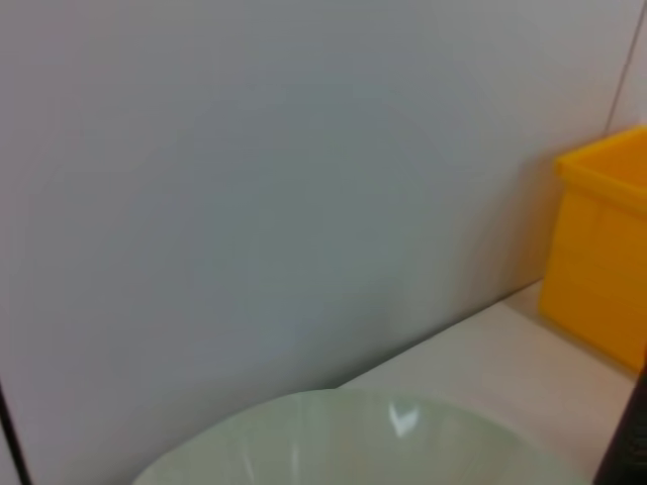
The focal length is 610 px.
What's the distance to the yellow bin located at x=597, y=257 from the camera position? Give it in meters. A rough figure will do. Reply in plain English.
The depth of the yellow bin located at x=597, y=257 is 0.38 meters.
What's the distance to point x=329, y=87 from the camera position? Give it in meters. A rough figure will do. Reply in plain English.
The depth of point x=329, y=87 is 0.27 meters.
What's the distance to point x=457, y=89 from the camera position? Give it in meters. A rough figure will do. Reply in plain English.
The depth of point x=457, y=89 is 0.32 meters.
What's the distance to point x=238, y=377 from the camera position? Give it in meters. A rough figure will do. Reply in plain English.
The depth of point x=238, y=377 is 0.32 meters.
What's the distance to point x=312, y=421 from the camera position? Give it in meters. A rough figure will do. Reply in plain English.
The depth of point x=312, y=421 is 0.29 meters.
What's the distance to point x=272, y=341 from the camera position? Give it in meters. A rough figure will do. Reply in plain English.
The depth of point x=272, y=341 is 0.33 meters.
